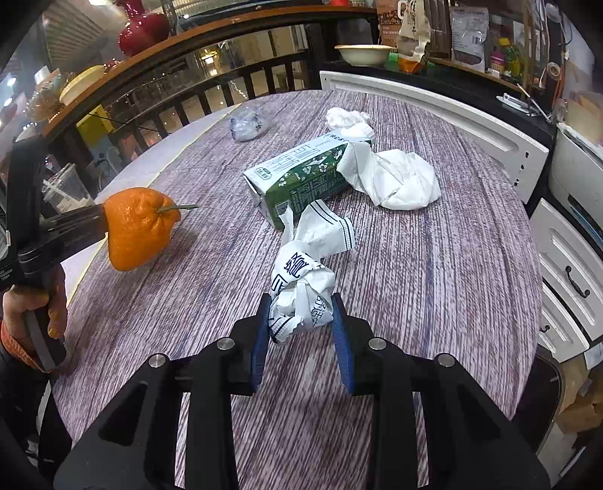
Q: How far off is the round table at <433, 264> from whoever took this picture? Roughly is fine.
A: 0.15 metres.
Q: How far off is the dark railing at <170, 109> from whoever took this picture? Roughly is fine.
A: 0.97 metres.
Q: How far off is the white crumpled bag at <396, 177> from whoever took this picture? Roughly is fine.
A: 0.19 metres.
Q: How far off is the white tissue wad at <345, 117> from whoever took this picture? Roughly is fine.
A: 0.27 metres.
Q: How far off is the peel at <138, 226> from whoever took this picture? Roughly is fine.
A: 0.15 metres.
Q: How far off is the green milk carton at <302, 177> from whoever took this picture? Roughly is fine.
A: 0.18 metres.
